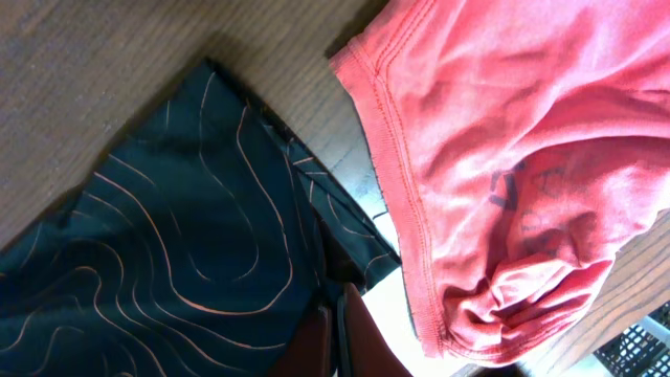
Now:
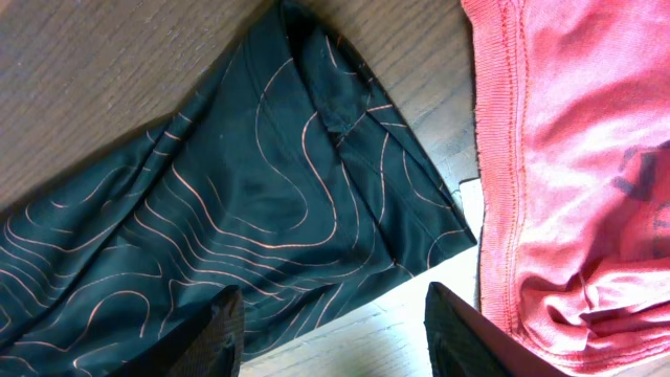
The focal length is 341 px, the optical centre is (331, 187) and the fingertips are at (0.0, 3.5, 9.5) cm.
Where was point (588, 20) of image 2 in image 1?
[436, 86]
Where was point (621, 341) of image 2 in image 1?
[526, 329]
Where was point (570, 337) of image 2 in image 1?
[486, 334]
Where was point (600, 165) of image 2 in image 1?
[475, 189]
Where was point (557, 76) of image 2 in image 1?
[423, 128]
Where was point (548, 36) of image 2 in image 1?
[411, 99]
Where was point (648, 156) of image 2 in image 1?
[508, 176]
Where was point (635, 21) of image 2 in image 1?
[467, 85]
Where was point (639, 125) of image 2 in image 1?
[487, 157]
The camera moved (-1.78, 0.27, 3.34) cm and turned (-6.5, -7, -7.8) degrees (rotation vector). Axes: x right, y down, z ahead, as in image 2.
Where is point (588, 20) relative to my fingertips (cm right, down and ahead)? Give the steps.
In image 1: (436, 86)
Lens distortion: small
Without the rotation = (436, 86) rotated by (6.5, 7, 7.8) degrees = (506, 56)
Disparity in x = 506 - 588 = -82 px
Pixels from centre = 506 - 331 = 175 px
Depth = (focal length * move right - pixels from centre * move ahead) / disparity = (341 * (-1.78) - 175 * 3.34) / (-82) = (-606.98 - 584.5) / (-82) = -1191.48 / (-82) = 14.5 cm
Right of the camera ≈ 11.1 cm
Down from the camera ≈ -7.2 cm
Offset = (right, down, depth) - fingertips = (11.1, -7.2, 14.5) - (0.0, 3.5, 9.5) = (11.1, -10.7, 5.0) cm
Would the fingertips close on that exact spot? no
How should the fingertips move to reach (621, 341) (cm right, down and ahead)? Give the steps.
In image 1: (526, 329)
Lens distortion: small
Without the rotation = (526, 329) rotated by (6.5, 7, 7.8) degrees = (555, 323)
Disparity in x = 555 - 621 = -66 px
Pixels from centre = 555 - 331 = 224 px
Depth = (focal length * move right - pixels from centre * move ahead) / disparity = (341 * (-1.78) - 224 * 3.34) / (-66) = (-606.98 - 748.16) / (-66) = -1355.14 / (-66) = 20.5 cm
Right of the camera ≈ 17.6 cm
Down from the camera ≈ 9.5 cm
Offset = (right, down, depth) - fingertips = (17.6, 9.5, 20.5) - (0.0, 3.5, 9.5) = (17.6, 6.0, 11.0) cm
Would the fingertips close on that exact spot? no
